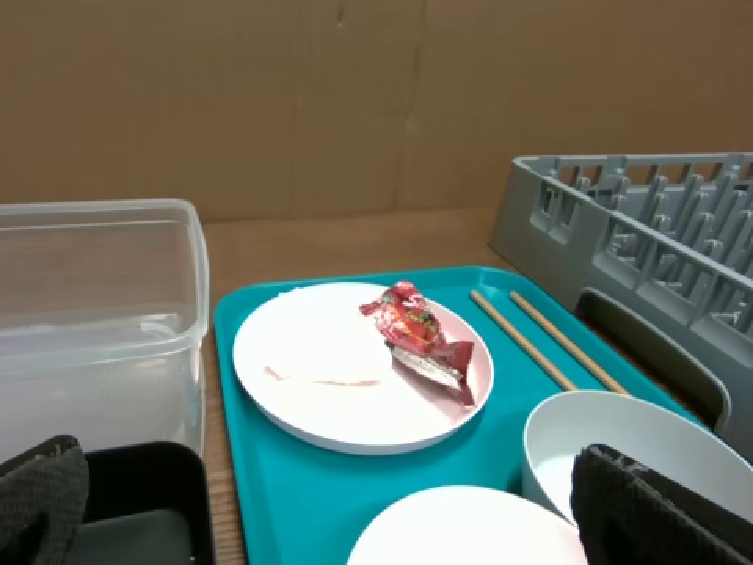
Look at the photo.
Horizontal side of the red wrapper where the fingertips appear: left
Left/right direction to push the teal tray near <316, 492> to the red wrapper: right.
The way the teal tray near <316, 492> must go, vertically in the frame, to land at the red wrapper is up.
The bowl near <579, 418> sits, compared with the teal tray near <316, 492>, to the right in the photo.
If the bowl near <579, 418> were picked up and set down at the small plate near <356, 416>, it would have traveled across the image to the left.
